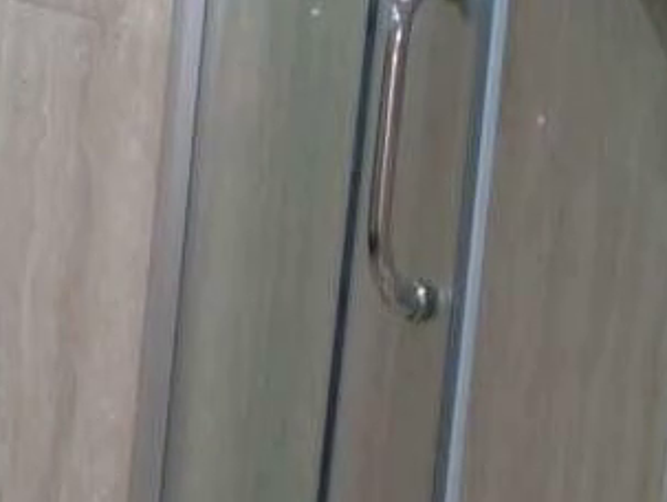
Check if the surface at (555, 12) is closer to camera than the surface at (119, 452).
No
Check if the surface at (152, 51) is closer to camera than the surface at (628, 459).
Yes
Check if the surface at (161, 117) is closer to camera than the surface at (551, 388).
Yes
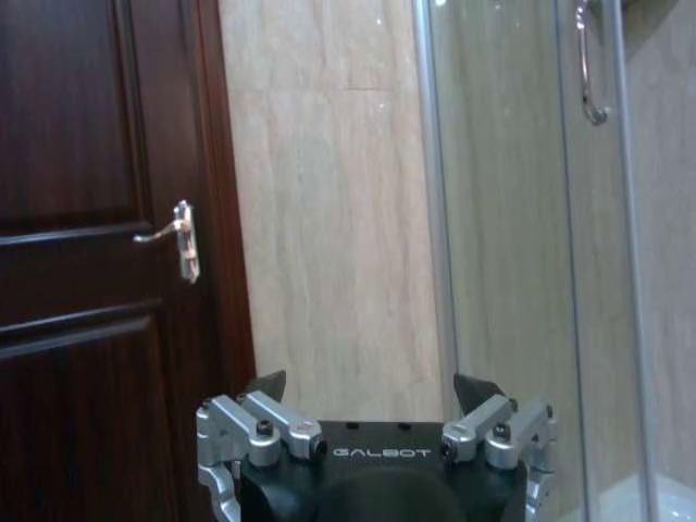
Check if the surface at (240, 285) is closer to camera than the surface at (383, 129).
Yes
